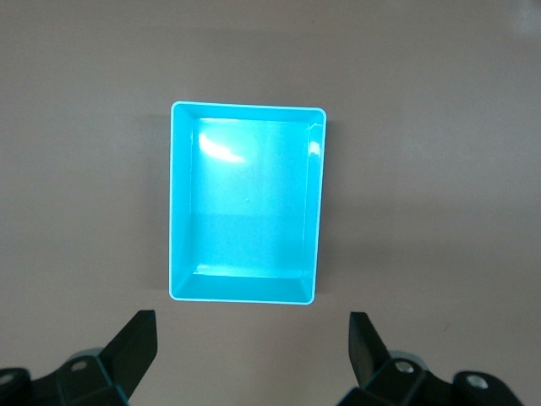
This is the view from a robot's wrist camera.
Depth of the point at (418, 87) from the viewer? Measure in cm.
The depth is 61.0 cm.
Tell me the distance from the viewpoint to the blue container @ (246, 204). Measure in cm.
I'd estimate 62.8 cm.
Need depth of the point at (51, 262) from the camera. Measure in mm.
Somewhere near 630 mm.
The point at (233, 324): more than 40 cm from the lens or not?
Yes
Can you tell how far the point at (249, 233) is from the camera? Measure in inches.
I'd say 25.0 in.
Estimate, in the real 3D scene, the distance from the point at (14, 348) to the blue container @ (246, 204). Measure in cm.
roughly 54.6 cm
